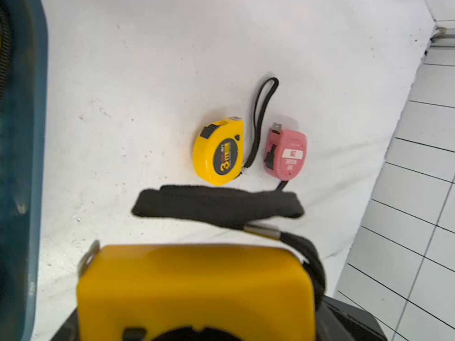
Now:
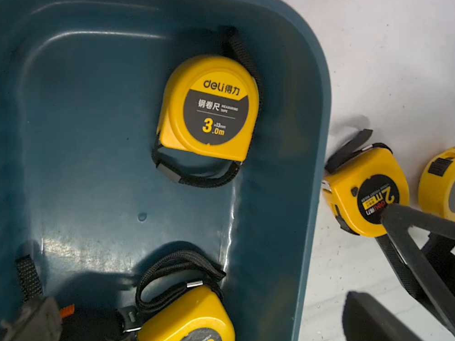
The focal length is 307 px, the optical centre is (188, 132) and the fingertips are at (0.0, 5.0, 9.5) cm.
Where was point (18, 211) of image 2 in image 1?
out of view
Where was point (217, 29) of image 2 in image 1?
out of view
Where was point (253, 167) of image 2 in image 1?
[9, 111]
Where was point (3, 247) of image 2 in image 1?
out of view
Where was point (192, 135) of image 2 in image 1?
out of view
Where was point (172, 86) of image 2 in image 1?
out of view
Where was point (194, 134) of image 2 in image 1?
out of view
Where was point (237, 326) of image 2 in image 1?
out of view
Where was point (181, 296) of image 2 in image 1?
out of view
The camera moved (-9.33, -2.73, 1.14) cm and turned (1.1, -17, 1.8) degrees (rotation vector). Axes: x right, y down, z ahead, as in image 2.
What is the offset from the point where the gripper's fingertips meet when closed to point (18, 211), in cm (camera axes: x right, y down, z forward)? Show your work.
Same point in image 1: out of view, so can't triangulate
Depth by eye ≈ 16.9 cm
Right of the camera ≈ -9.4 cm
Down from the camera ≈ 4.1 cm
Offset = (right, down, depth) − fingertips = (-9.4, 4.1, 16.9) − (0.0, 5.0, 9.5) = (-9.4, -0.9, 7.4) cm
Between the fingers? no
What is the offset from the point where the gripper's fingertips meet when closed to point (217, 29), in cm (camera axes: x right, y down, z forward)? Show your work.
Same point in image 1: out of view, so can't triangulate
Depth by eye ≈ 17.8 cm
Right of the camera ≈ 1.7 cm
Down from the camera ≈ -5.6 cm
Offset = (right, down, depth) − fingertips = (1.7, -5.6, 17.8) − (0.0, 5.0, 9.5) = (1.7, -10.6, 8.3) cm
Between the fingers? no
